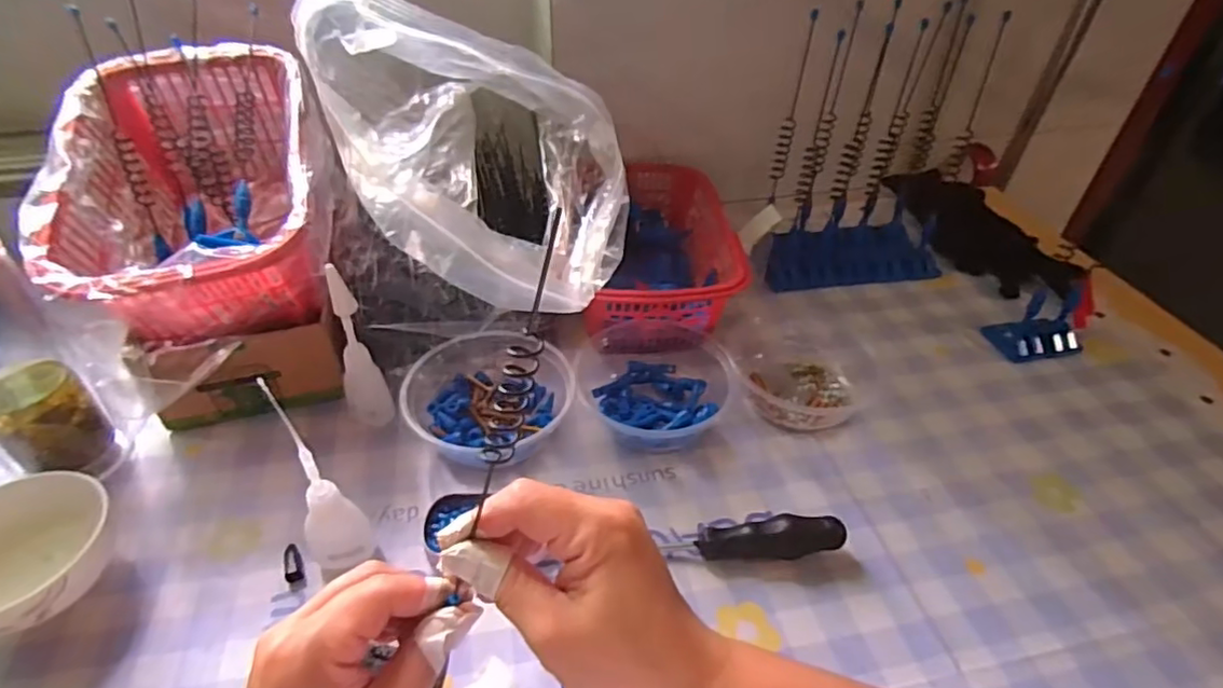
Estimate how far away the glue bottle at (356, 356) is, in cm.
43.2
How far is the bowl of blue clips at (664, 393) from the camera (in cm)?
46.8
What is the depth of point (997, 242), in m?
0.614
